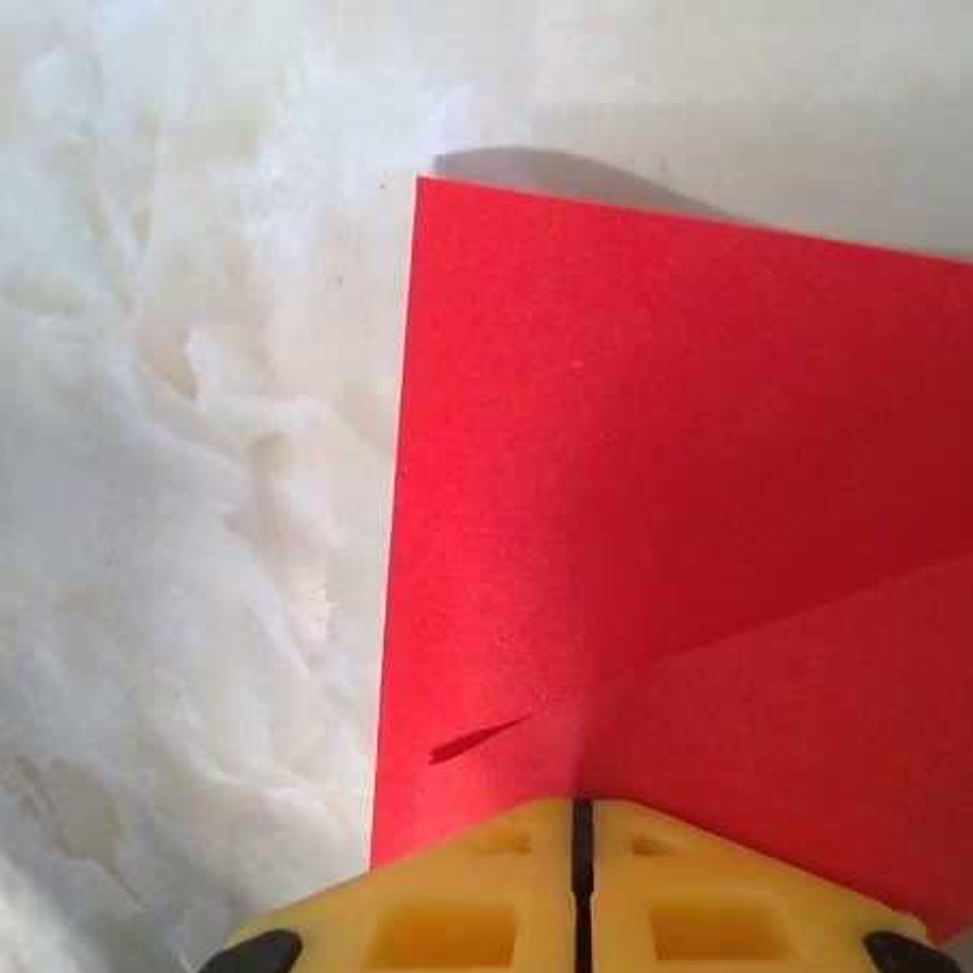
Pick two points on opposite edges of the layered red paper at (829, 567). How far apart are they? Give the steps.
Physical size ≈ 5.3 cm
Opposite edges: (791, 859), (872, 249)
Size in pixels = sqrt((872 - 791)^2 + (859 - 249)^2) = 615 px
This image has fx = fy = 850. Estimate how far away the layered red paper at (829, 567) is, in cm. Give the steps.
Distance from the camera = focal length * physical size / size in pixels = 850 * 5.3 / 615 = 7.3 cm
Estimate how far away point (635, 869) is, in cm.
7.4
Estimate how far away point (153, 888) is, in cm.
16.1
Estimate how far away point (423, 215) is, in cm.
8.4
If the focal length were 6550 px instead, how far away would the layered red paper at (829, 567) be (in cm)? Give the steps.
Distance from the camera = focal length * physical size / size in pixels = 6550 * 5.3 / 615 = 56.4 cm
